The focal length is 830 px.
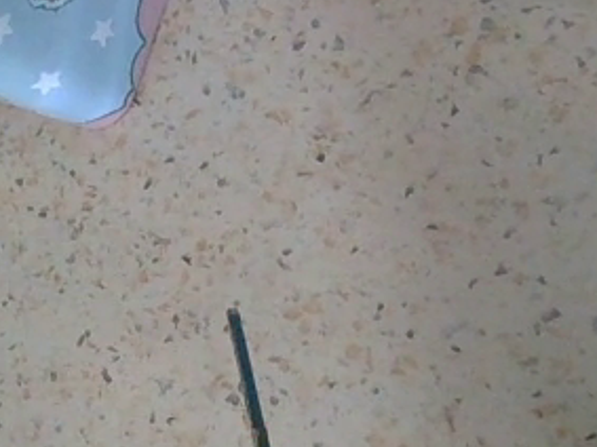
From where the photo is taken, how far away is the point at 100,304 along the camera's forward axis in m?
0.20

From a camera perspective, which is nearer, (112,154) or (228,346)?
(228,346)

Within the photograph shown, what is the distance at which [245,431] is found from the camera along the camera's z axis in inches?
7.23

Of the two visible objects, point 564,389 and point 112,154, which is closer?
point 564,389

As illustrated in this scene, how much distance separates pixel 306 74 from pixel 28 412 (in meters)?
0.11

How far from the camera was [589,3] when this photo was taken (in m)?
0.16

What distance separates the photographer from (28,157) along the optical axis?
221mm

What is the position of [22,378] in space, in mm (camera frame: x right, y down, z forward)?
(-72, 41, 214)

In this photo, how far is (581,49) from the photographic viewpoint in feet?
0.53

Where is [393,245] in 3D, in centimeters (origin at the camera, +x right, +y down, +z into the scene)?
(2.0, 0.5, 17.4)

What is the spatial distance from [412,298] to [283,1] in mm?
75

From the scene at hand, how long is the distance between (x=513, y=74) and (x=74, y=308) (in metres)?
0.12

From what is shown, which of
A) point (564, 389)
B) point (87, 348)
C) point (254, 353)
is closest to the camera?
point (564, 389)

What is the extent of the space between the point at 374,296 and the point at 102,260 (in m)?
0.07

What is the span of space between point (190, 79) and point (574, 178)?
0.09m

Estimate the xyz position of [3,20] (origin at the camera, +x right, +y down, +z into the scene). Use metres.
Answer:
(-0.059, -0.041, 0.163)

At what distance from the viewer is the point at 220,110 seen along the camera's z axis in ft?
0.64

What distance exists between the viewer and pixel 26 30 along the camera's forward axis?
0.17 metres

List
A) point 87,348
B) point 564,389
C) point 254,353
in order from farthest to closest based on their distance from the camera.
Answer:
point 87,348
point 254,353
point 564,389

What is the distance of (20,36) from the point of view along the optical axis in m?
0.17

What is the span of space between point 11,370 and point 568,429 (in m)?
0.14

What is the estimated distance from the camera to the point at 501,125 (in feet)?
0.55

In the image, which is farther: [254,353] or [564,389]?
[254,353]
